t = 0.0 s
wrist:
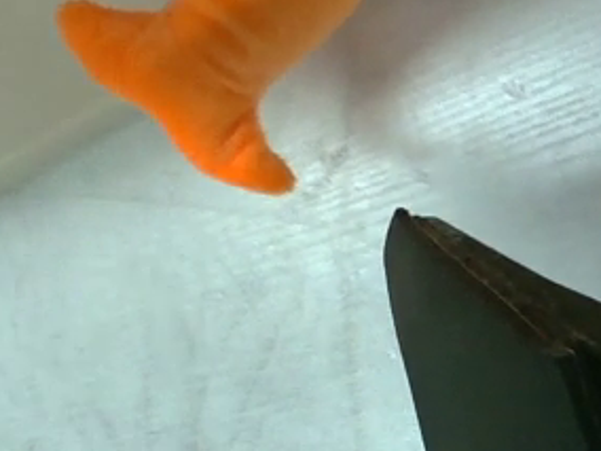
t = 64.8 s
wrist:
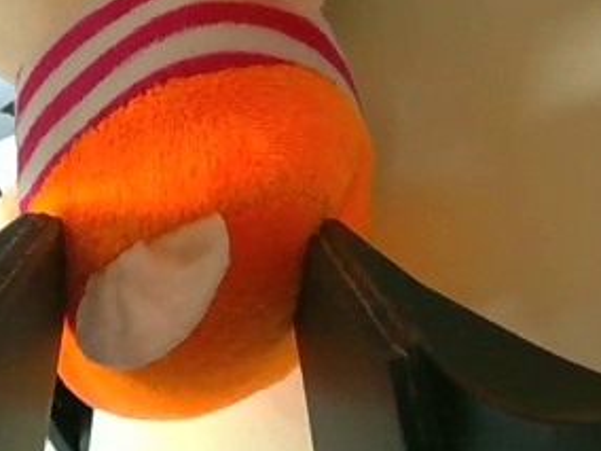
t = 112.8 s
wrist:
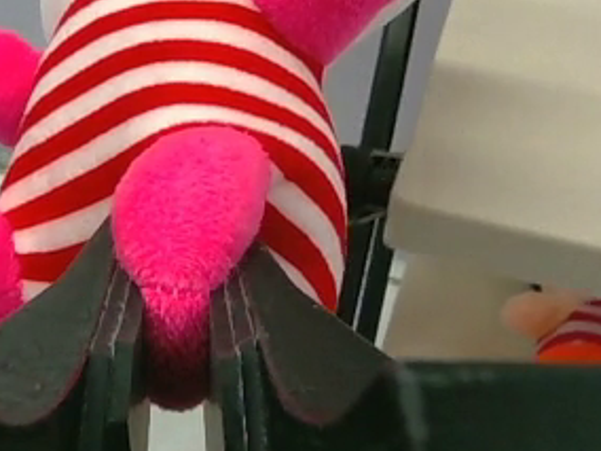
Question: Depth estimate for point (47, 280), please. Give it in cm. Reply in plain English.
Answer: Approximately 14.3 cm.

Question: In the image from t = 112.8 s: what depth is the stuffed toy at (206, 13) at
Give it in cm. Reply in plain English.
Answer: Estimated at 16.1 cm.

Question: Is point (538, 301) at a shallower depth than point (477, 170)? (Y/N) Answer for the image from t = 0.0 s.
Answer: Y.

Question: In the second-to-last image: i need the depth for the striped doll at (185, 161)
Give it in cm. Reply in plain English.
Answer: Approximately 12.5 cm.

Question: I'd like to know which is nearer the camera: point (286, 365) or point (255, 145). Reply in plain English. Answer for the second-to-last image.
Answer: point (255, 145)

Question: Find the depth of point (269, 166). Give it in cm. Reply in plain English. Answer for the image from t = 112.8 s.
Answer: Close to 13.6 cm.

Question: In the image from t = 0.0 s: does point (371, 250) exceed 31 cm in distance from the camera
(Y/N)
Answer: N.

